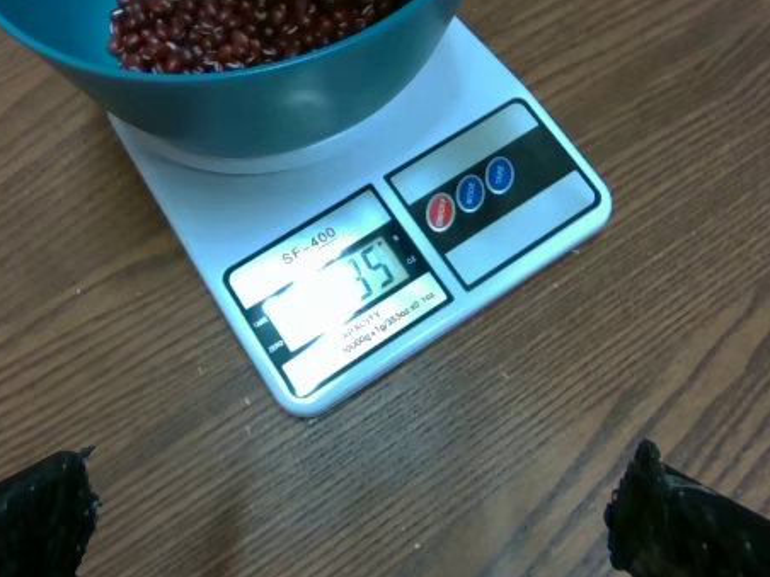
Left of the end effector or right of it, where's the bowl @ (x=256, y=111)?
Answer: left
Measure how far the scale @ (x=363, y=235) is from the gripper's fingertips. Report lengths in millimetres. Digits only.
Answer: 127
By how much should the gripper move forward to bring its tips level with the bowl @ (x=256, y=111)? Report lengths in millimetres. Digits only.
Answer: 87
